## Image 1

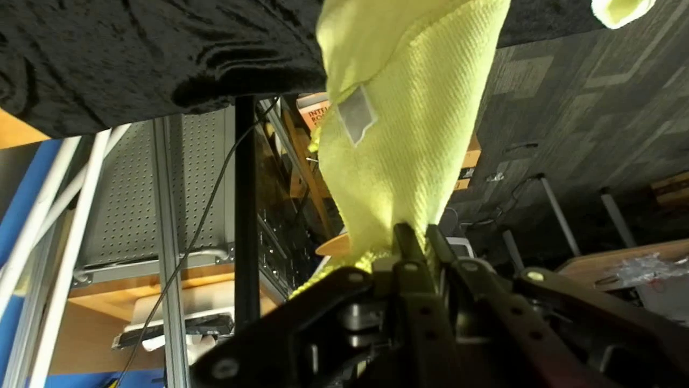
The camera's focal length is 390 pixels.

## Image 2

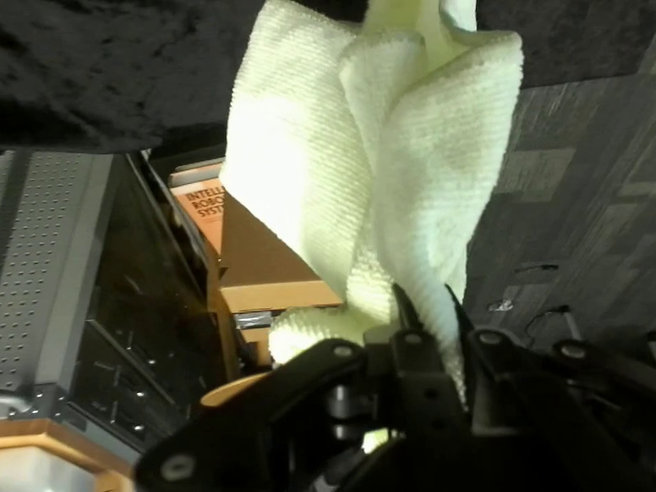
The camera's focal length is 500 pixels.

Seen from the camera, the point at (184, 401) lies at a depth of 5.5 ft.
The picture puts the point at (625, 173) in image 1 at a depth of 10.3 ft.
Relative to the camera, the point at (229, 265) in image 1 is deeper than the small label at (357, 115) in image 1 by 3.1 ft.
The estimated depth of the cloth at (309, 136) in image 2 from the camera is 0.6 ft.
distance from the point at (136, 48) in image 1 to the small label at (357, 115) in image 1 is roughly 1.5 ft
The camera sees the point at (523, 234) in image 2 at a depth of 7.1 ft.
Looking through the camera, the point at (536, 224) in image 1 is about 12.5 ft away.
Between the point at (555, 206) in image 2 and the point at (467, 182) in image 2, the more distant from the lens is the point at (555, 206) in image 2.
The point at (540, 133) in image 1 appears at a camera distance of 8.2 ft.
